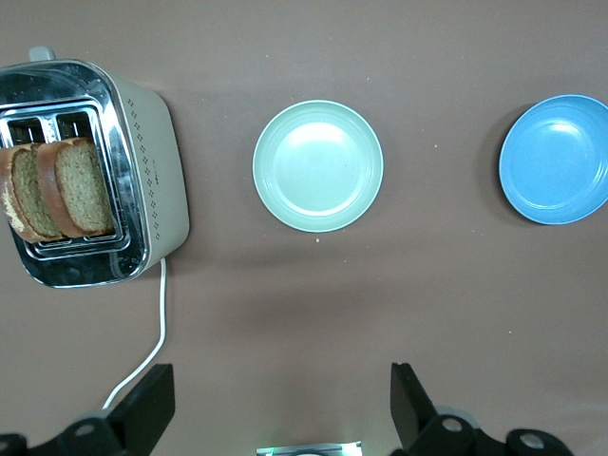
The actual length of the slice at (70, 175) is close to ten centimetres.
